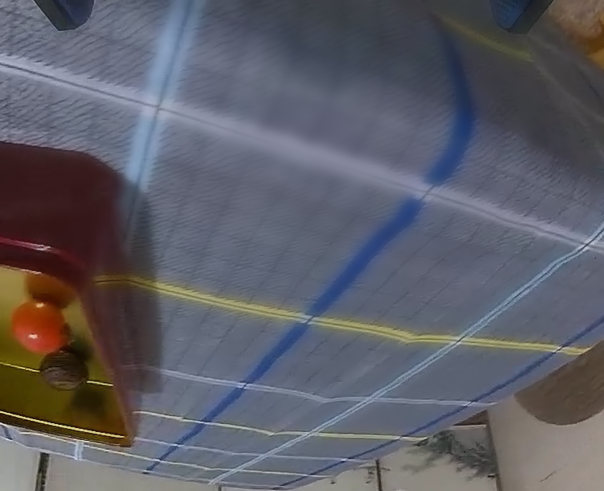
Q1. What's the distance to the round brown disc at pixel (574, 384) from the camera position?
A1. 137.7 cm

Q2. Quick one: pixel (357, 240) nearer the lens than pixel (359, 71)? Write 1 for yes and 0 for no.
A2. 0

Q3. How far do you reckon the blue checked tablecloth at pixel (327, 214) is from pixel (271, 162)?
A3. 3.6 cm

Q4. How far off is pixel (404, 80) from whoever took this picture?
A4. 15.9 cm

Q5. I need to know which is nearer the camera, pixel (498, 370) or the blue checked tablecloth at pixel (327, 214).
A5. the blue checked tablecloth at pixel (327, 214)

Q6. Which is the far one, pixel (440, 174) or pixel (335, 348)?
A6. pixel (335, 348)

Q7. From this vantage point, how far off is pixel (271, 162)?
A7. 17.2 cm

